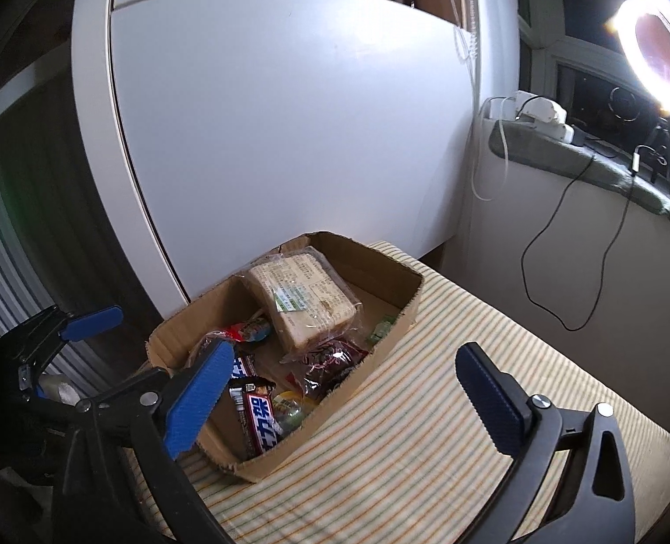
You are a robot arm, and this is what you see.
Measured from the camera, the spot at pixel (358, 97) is 300 mm away.
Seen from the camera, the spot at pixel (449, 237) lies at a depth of 643 mm.
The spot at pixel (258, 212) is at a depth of 305 mm.
